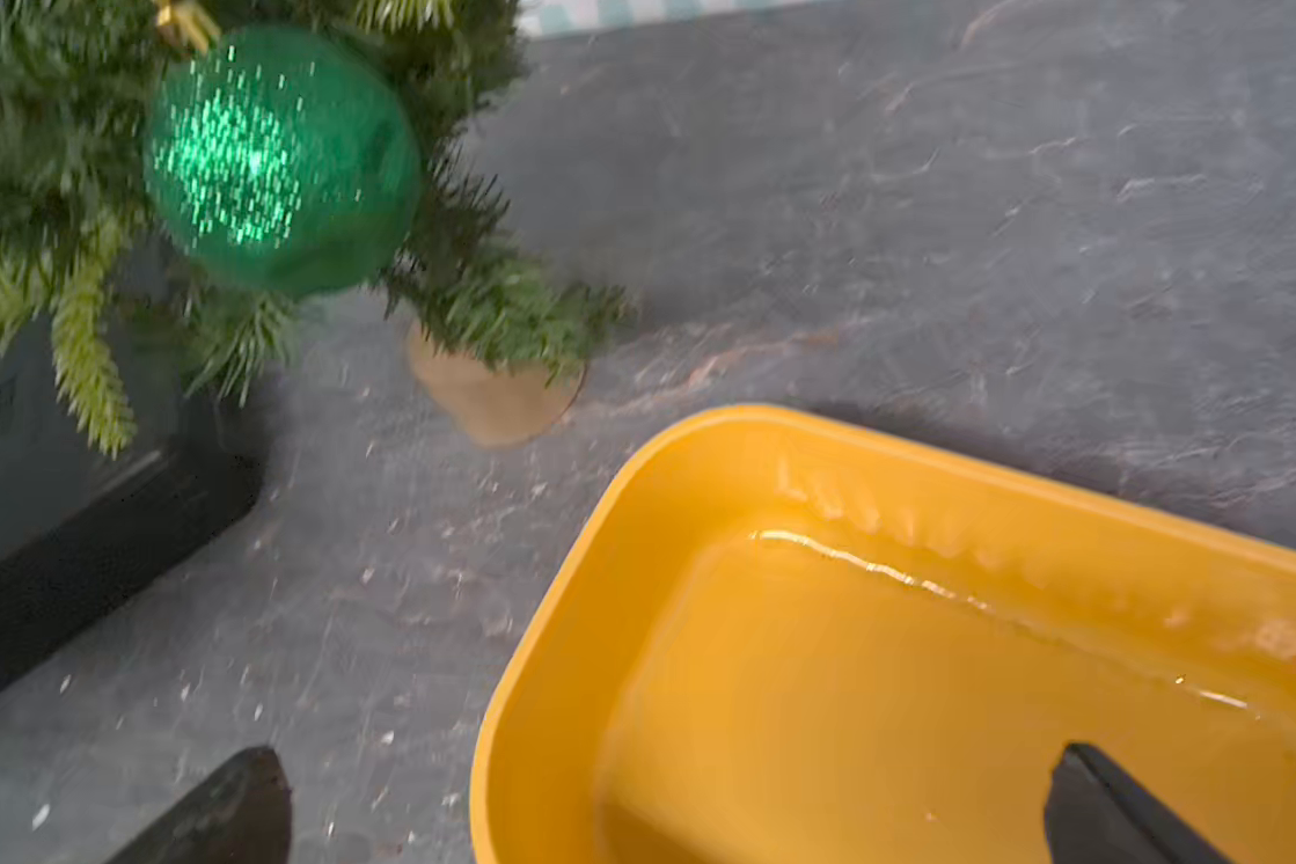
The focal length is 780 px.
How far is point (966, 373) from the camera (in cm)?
33.6
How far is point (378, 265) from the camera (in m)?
0.189
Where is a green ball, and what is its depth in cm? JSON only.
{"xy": [284, 161], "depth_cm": 16.8}
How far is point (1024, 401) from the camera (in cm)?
32.1
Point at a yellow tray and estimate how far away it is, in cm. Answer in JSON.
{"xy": [902, 654], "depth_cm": 27.4}
